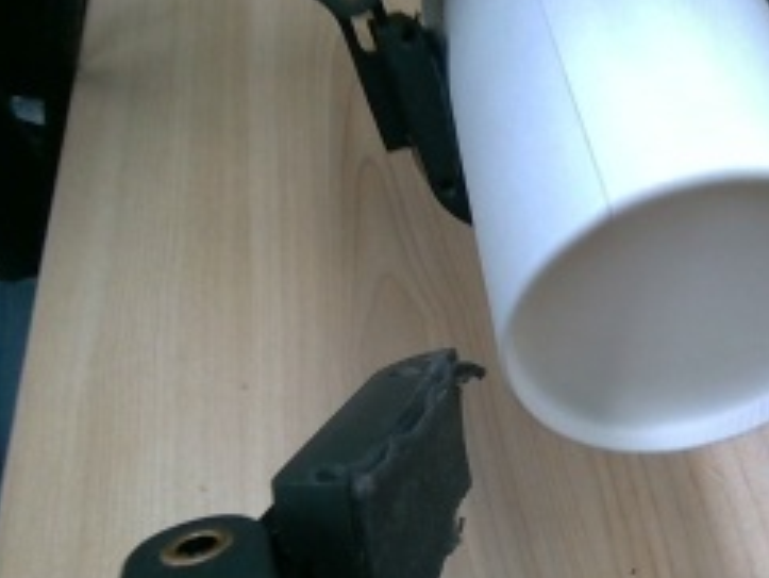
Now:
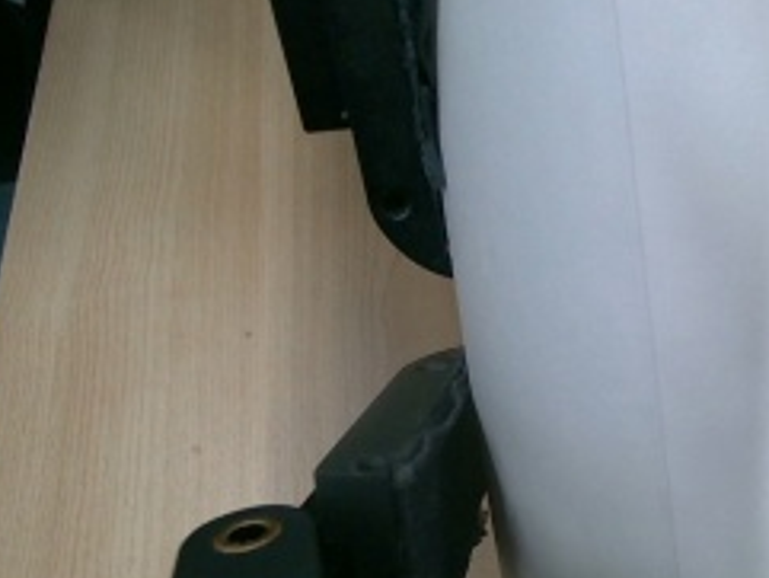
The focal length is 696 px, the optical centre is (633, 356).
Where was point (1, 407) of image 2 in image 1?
[30, 466]
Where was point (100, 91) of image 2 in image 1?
[110, 190]
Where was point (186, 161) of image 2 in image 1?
[186, 244]
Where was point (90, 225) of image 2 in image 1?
[104, 305]
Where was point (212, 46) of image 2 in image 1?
[206, 145]
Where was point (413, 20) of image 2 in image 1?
moved
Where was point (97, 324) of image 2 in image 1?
[112, 388]
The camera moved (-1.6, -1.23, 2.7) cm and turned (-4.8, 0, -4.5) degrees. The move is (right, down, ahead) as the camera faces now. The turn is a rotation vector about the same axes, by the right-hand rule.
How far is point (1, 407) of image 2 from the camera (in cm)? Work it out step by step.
In image 1: (30, 466)
Lens distortion: small
Corrected for the turn = (30, 466) rotated by (4.8, 0, 4.5) degrees = (30, 360)
Disparity in y = 360 - 407 = -47 px
Pixels from centre = 360 - 356 = 4 px
Depth = (focal length * move down - pixels from centre * move ahead) / disparity = (696 * (-1.23) - 4 * 2.7) / (-47) = (-856.08 - 10.8) / (-47) = -866.88 / (-47) = 18.4 cm
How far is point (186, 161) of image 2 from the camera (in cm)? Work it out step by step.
In image 1: (186, 244)
Lens distortion: small
Corrected for the turn = (186, 244) rotated by (4.8, 0, 4.5) degrees = (190, 148)
Disparity in y = 148 - 161 = -13 px
Pixels from centre = 148 - 356 = -208 px
Depth = (focal length * move down - pixels from centre * move ahead) / disparity = (696 * (-1.23) - (-208) * 2.7) / (-13) = (-856.08 - (-561.6)) / (-13) = -294.48 / (-13) = 22.7 cm
